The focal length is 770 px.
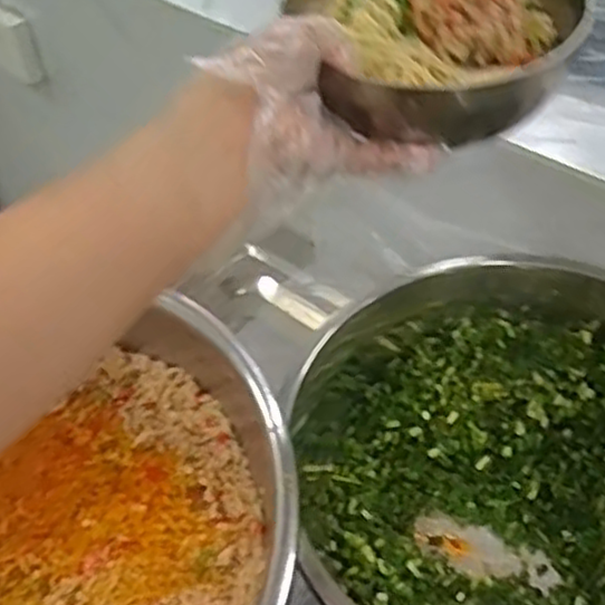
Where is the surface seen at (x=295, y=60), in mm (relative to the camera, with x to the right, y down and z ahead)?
(-3, -114, 363)

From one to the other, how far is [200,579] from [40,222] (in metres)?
0.326

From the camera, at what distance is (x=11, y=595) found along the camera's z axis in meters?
0.549

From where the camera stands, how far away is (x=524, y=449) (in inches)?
25.38

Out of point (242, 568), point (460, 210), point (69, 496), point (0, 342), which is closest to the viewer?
point (0, 342)

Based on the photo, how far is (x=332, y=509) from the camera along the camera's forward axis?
619mm

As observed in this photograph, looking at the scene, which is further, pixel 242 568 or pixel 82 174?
pixel 242 568

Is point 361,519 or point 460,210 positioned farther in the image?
point 460,210

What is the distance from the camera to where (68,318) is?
32.0 centimetres

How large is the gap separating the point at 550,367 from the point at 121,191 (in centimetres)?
44.2

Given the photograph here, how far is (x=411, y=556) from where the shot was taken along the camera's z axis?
0.613 m

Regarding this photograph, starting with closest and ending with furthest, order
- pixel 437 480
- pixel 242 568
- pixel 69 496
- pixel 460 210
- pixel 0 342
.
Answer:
pixel 0 342 < pixel 242 568 < pixel 69 496 < pixel 437 480 < pixel 460 210

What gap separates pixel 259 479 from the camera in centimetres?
59.6

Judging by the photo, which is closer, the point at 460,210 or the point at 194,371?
the point at 194,371

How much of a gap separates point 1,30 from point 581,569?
1.013 metres

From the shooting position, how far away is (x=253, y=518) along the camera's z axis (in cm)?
57.0

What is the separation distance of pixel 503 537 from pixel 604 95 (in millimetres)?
382

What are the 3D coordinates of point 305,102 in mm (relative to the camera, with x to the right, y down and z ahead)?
(1, -95, 367)

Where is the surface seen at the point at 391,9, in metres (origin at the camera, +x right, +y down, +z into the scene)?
(0.049, -0.161, 0.421)

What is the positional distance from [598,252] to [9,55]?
884 mm

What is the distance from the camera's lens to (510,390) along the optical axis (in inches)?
26.00

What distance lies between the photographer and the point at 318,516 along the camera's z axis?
2.004 feet

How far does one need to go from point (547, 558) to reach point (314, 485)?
0.200 m
